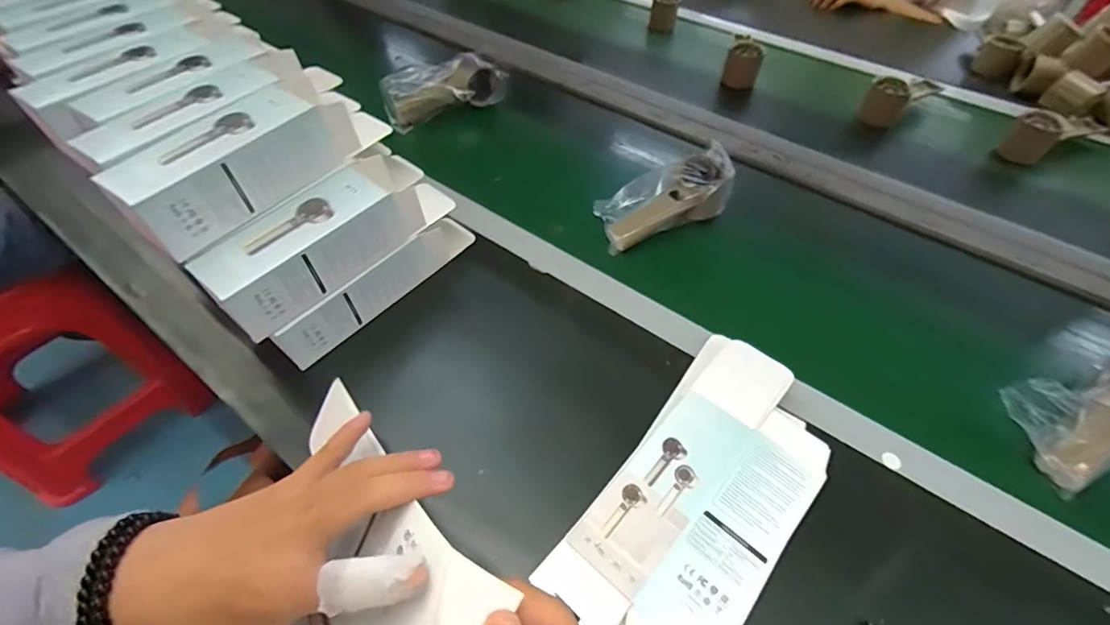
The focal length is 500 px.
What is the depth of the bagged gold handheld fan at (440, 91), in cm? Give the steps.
Edge pixels: (386, 114), (508, 74)
Actual span ≈ 19.3 cm
Apparent span = √((508 - 386)² + (114 - 74)²) = 128 px
Distance from the camera = focal length · actual span / apparent span = 500 · 19.3 / 128 = 75.4 cm
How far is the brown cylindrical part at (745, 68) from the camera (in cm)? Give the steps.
Edge pixels: (751, 39), (734, 90)
Actual span ≈ 9.1 cm
Apparent span = √((751 - 734)² + (90 - 39)²) = 54 px
Distance from the camera = focal length · actual span / apparent span = 500 · 9.1 / 54 = 84.3 cm
